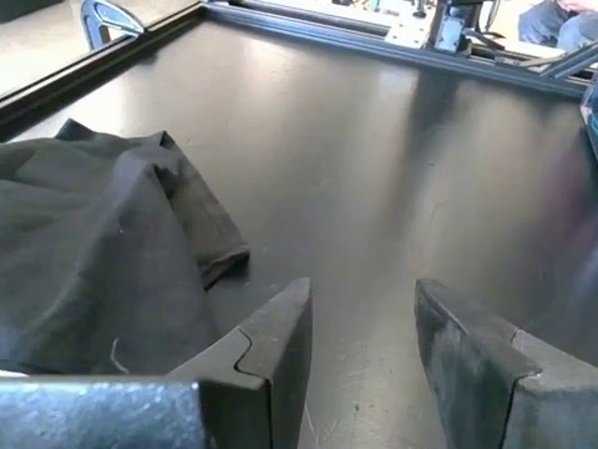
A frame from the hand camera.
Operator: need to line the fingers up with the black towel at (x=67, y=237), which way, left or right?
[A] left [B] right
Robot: [A] left
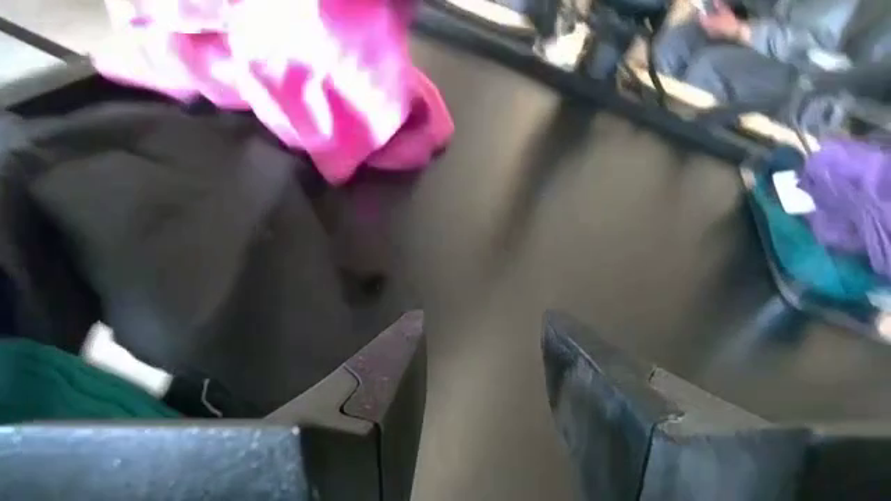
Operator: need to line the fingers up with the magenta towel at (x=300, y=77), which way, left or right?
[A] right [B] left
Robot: [B] left
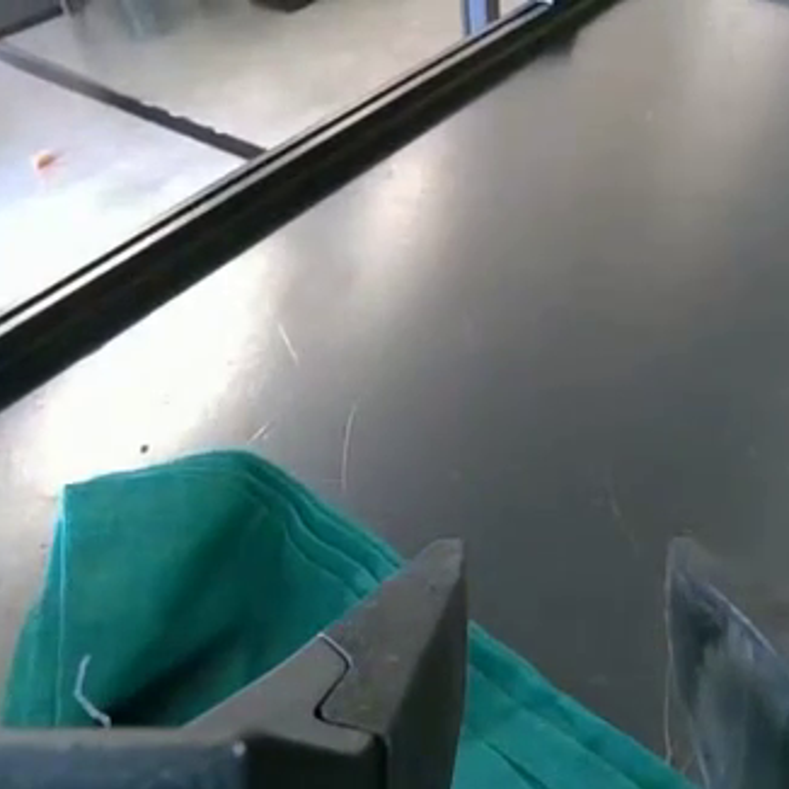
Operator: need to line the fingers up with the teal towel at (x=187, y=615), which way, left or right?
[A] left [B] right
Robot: [A] left
